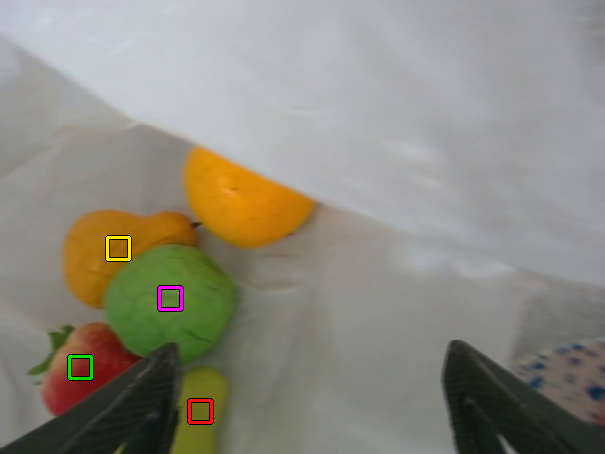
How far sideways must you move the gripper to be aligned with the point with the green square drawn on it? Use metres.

0.129 m left

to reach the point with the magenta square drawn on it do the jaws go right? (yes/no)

No

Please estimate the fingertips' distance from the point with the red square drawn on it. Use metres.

0.131 m

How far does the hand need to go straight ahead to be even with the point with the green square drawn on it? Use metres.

0.078 m

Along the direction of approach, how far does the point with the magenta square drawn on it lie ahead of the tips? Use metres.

0.088 m

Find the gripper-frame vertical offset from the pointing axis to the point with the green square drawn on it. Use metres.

0.087 m down

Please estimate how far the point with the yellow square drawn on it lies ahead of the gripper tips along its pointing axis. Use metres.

0.130 m

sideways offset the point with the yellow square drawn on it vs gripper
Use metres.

0.121 m left

